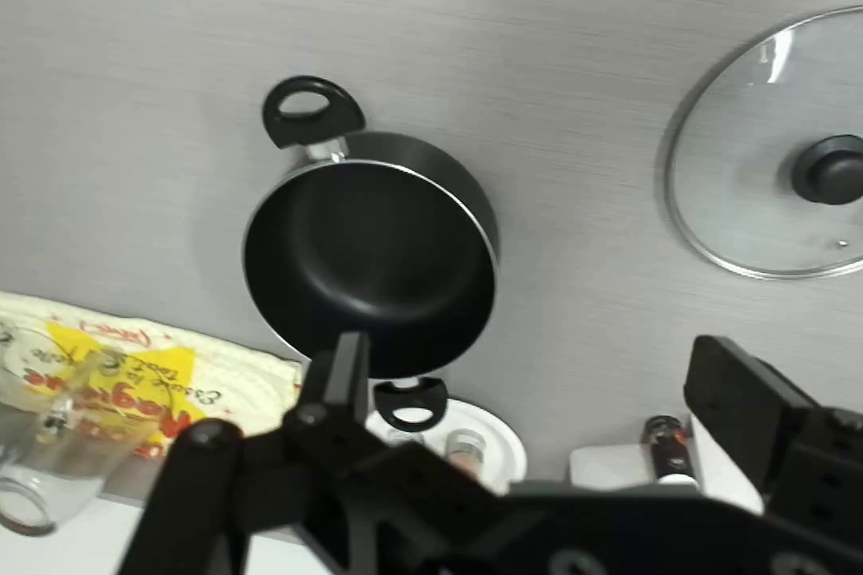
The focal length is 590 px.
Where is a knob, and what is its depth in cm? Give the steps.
Pixel: (835, 170)
Edges: (835, 136), (835, 204)
Size in the image = 204 − 136 = 68 px
Actual size ≈ 5.7 cm
Distance = focal length × actual size / size in the image = 590 × 5.7 / 68 = 49.5 cm
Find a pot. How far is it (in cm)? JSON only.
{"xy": [370, 250], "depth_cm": 64.9}
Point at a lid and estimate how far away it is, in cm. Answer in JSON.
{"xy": [796, 170], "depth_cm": 50.9}
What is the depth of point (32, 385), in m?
0.845
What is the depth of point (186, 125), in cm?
60.8
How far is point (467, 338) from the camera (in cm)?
59.6
